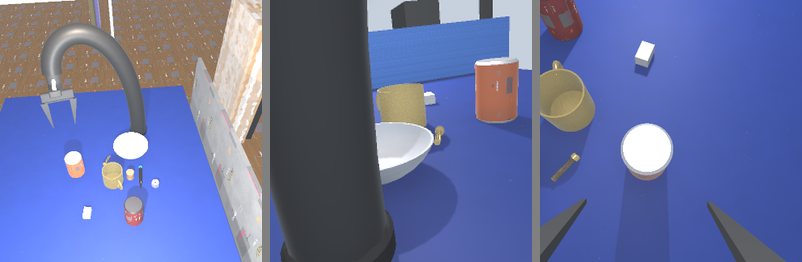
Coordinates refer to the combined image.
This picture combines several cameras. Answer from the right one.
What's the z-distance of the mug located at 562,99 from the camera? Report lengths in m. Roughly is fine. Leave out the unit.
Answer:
0.41
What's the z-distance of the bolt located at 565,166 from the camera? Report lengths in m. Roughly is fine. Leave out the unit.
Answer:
0.37
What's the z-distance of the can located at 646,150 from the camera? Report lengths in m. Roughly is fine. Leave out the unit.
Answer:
0.29
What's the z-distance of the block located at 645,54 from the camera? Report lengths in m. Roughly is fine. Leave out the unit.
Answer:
0.44
